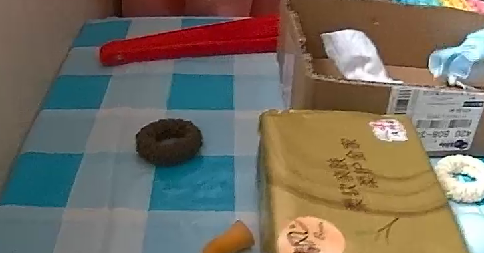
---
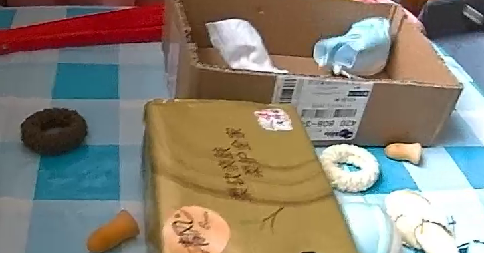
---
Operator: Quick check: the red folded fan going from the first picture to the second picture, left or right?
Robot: left
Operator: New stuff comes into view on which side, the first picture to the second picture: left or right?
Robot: right
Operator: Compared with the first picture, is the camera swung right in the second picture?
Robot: yes
